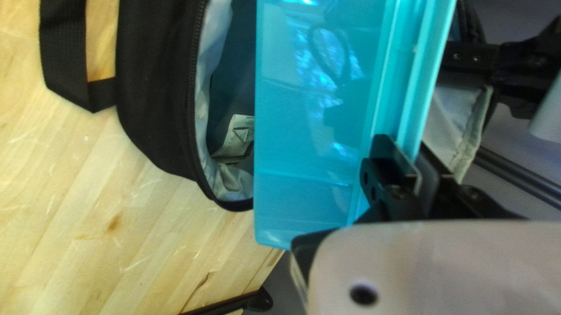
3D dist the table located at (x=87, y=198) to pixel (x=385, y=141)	28 centimeters.
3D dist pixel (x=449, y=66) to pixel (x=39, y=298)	43 centimeters.
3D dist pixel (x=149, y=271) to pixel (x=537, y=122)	44 centimeters.
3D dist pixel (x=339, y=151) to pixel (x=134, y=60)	17 centimeters.
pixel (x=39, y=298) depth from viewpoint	31 centimeters.
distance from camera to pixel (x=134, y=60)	24 centimeters.
